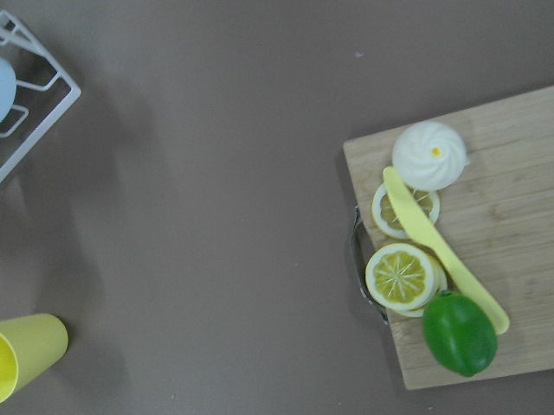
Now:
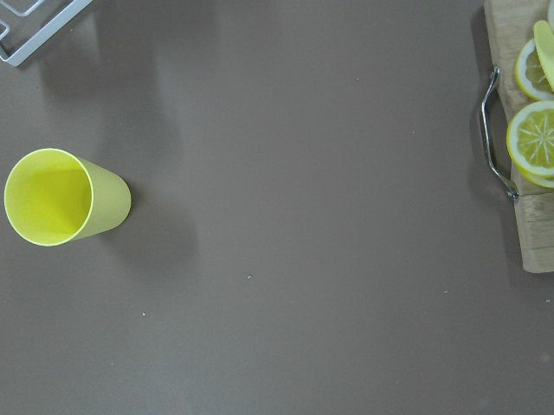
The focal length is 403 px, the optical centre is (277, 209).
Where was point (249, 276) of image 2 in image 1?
[172, 397]
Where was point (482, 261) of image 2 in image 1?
[367, 376]
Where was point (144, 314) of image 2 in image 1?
out of view
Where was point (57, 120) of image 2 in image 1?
[1, 270]
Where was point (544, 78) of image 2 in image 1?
[396, 218]
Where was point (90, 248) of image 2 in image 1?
[42, 378]
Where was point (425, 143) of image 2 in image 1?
[307, 273]
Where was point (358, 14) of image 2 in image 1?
[237, 161]
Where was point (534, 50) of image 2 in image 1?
[385, 193]
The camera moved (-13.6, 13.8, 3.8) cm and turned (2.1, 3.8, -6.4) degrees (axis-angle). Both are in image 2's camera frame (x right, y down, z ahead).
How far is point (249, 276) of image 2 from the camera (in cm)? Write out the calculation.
Match in image 1: (172, 397)
Lens distortion: small
Without the rotation = (172, 397) rotated by (-2.1, -3.8, 6.4) degrees = (119, 405)
Disparity in x = 119 - 249 = -130 px
Pixels from centre = 119 - 277 = -158 px
Depth = (focal length * move right - pixels from centre * move ahead) / disparity = (403 * (-13.6) - (-158) * 3.8) / (-130) = (-5480.8 - (-600.4)) / (-130) = -4880.4 / (-130) = 37.5 cm
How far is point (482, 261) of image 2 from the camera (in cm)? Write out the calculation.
Match in image 1: (367, 376)
Lens distortion: small
Without the rotation = (367, 376) rotated by (-2.1, -3.8, 6.4) degrees = (321, 399)
Disparity in x = 321 - 482 = -161 px
Pixels from centre = 321 - 277 = 44 px
Depth = (focal length * move right - pixels from centre * move ahead) / disparity = (403 * (-13.6) - 44 * 3.8) / (-161) = (-5480.8 - 167.2) / (-161) = -5648 / (-161) = 35.1 cm
